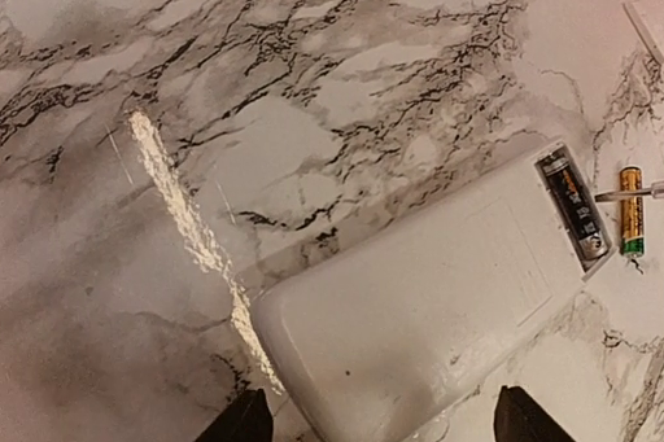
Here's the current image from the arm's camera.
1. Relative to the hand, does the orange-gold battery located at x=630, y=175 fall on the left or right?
right
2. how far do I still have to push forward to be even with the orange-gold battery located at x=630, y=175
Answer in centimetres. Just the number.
10.6
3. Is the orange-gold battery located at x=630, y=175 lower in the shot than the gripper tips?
no
